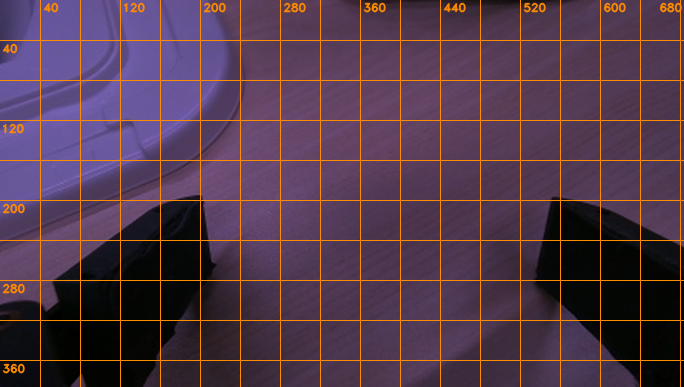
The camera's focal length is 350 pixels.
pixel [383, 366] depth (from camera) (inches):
3
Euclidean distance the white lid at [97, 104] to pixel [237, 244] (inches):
3
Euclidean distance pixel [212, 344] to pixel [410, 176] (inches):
3
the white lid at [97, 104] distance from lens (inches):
5
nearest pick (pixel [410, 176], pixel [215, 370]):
pixel [215, 370]
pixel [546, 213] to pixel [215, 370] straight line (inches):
4
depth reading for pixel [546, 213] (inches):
4
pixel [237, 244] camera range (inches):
4
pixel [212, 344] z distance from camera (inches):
4
